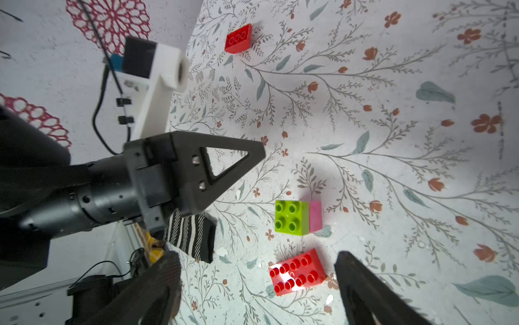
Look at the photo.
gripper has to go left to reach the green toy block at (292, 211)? no
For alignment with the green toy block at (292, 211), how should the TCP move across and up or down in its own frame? right 3.5 cm and down 4.0 cm
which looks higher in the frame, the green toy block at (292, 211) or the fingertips the green toy block at (292, 211)
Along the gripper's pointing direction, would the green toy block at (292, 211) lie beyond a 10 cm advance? no
